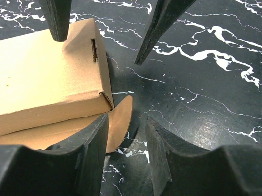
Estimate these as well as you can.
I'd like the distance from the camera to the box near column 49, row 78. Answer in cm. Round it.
15
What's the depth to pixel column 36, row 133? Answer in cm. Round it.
18
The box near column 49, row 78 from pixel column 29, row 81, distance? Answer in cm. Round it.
2
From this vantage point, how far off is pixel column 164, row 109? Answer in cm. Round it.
18
